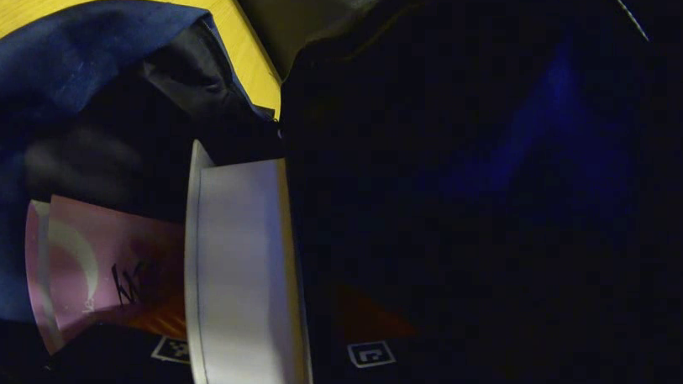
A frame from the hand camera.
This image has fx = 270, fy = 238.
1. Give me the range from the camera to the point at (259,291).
In camera coordinates, the point at (259,291) has a depth of 70 millimetres.
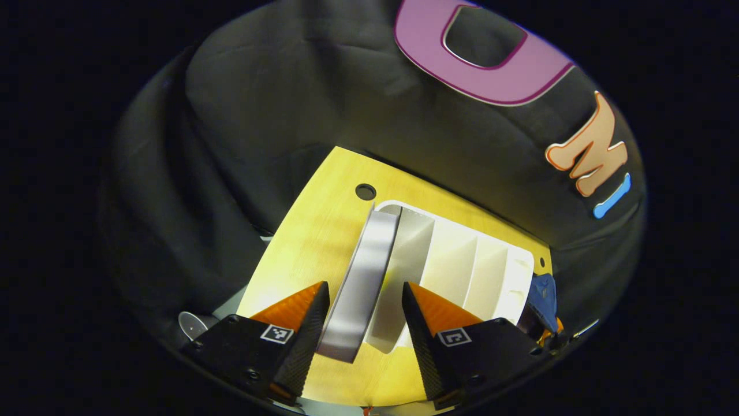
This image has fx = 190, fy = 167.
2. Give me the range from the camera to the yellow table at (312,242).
In camera coordinates, the yellow table at (312,242) has a depth of 343 millimetres.
